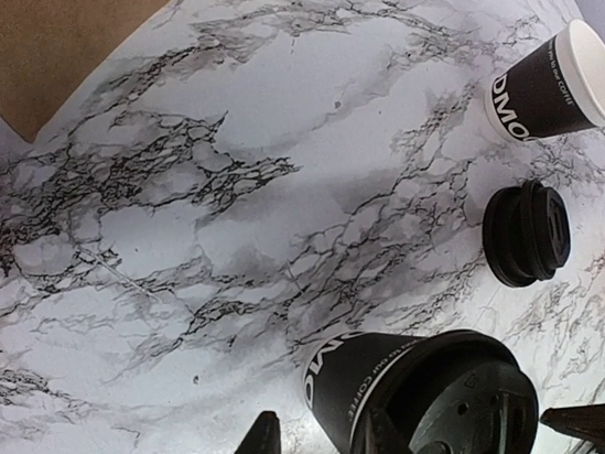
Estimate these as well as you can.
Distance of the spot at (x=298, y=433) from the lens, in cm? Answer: Approximately 22 centimetres.
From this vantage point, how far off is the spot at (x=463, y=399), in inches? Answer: 5 inches.
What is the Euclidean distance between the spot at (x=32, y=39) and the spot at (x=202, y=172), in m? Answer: 0.12 metres or so.
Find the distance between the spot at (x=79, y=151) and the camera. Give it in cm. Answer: I'd say 19 centimetres.
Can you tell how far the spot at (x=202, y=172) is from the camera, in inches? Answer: About 8 inches from the camera.
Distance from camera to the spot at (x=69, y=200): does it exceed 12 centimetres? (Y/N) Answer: Y
